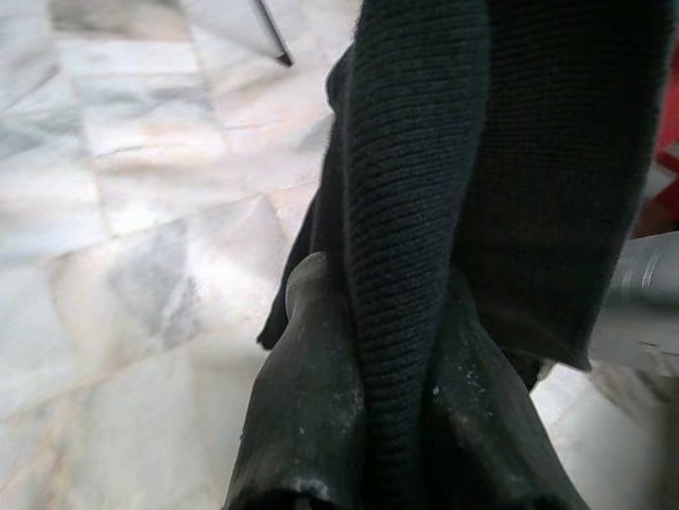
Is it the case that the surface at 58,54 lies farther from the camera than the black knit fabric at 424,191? yes
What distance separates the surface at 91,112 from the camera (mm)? approx. 912 mm
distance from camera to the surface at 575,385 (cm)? approx. 87.2 cm
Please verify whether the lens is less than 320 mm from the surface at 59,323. no
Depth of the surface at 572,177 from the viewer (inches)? approx. 3.2 in
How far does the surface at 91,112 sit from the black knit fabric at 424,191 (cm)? approx. 105.6 cm
